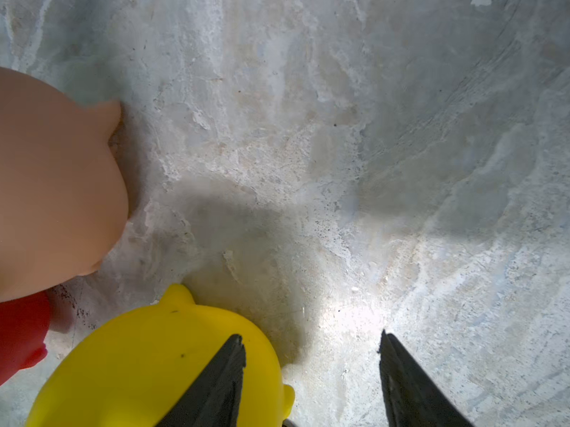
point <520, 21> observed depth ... 9.9 centimeters.
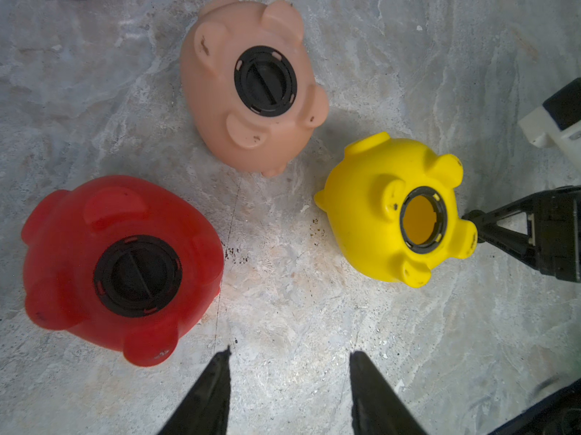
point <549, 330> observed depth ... 29.9 centimeters.
